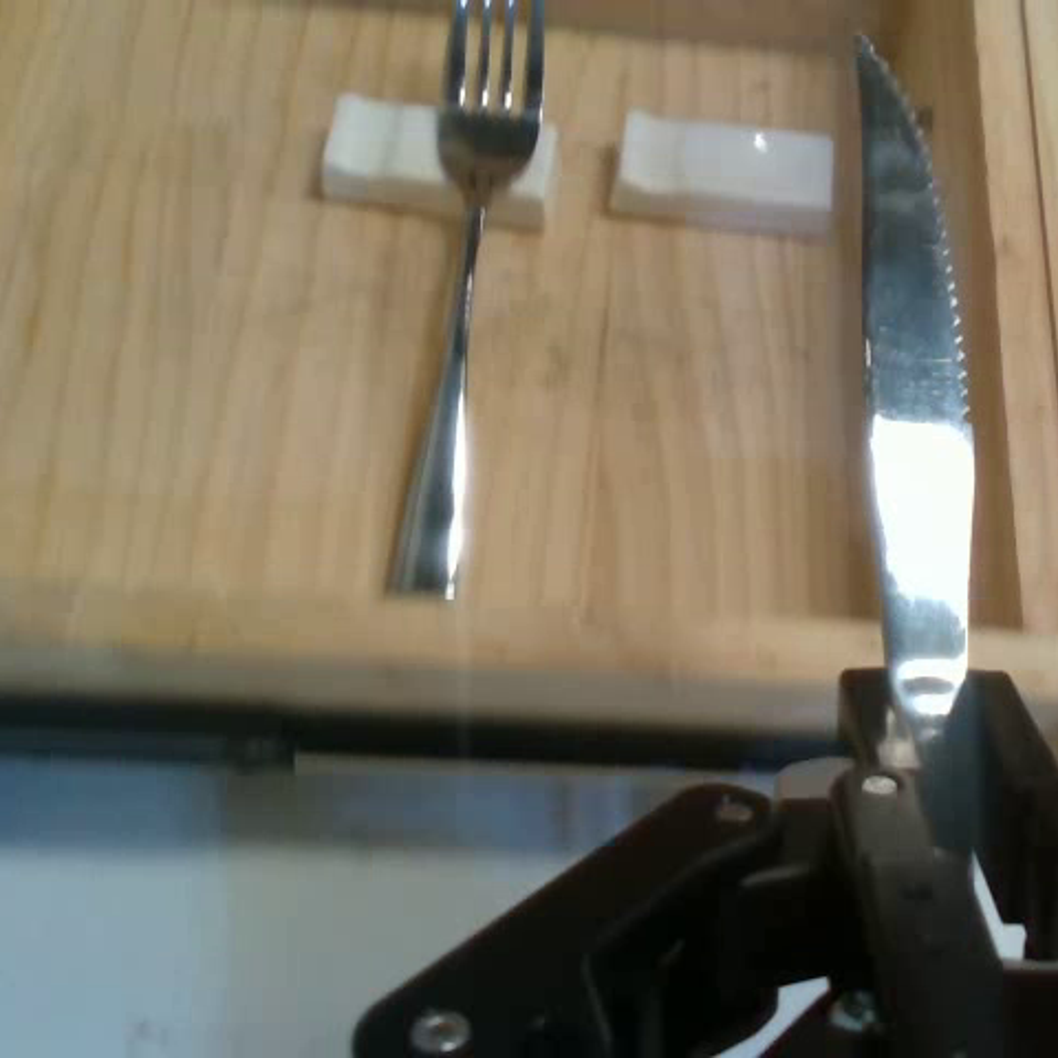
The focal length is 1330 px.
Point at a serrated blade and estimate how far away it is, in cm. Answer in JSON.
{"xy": [918, 395], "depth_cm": 18.6}
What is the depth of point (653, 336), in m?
0.438
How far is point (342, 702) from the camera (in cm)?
31.2
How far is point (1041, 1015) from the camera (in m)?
0.106
